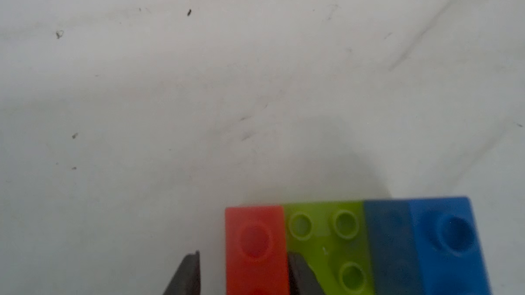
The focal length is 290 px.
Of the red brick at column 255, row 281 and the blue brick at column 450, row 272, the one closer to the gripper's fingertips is the red brick.
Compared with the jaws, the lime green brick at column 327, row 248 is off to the right.
